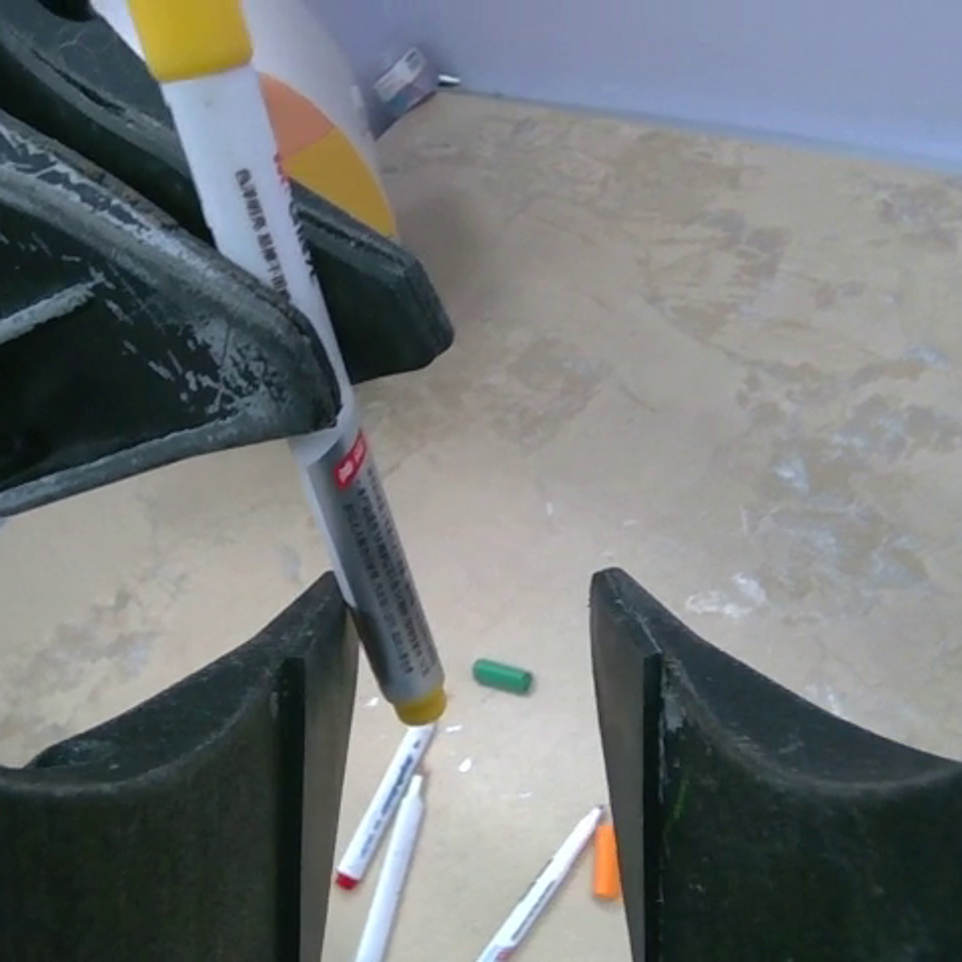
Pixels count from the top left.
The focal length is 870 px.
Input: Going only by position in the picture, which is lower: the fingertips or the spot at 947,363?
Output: the fingertips
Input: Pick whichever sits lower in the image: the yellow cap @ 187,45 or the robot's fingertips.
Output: the robot's fingertips
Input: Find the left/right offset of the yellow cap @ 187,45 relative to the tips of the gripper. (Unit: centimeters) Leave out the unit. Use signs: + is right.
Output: -2.7
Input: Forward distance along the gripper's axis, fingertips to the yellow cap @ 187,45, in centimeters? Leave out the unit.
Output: 0.5
